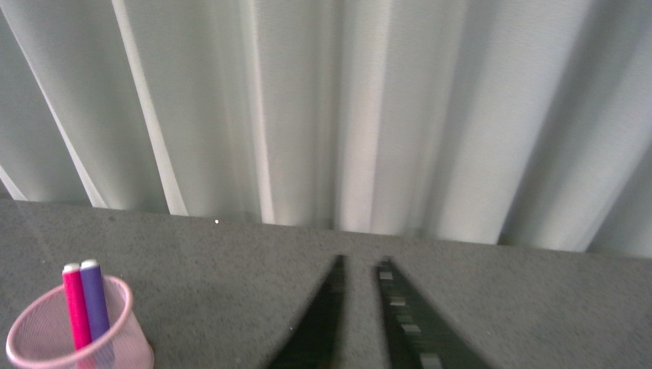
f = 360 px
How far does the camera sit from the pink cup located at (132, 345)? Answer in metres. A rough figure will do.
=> about 0.32 m
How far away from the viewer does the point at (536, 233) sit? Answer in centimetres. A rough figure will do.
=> about 56 cm
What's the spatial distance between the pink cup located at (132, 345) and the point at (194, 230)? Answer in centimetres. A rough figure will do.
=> about 26 cm
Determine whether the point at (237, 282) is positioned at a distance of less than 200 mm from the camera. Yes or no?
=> no
